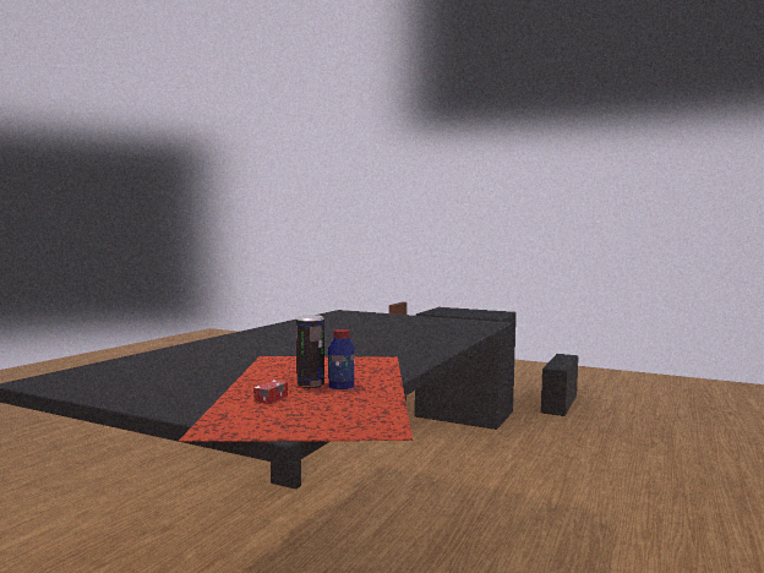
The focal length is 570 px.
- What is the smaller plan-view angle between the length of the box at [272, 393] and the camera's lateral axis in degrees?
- 65 deg
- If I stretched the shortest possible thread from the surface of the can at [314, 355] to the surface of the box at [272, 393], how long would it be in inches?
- 2.0 inches
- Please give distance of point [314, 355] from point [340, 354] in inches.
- 2.0 inches
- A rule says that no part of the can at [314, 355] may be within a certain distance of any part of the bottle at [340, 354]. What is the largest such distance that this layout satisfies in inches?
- 0.3 inches
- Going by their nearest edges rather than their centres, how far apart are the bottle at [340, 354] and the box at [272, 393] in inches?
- 3.5 inches
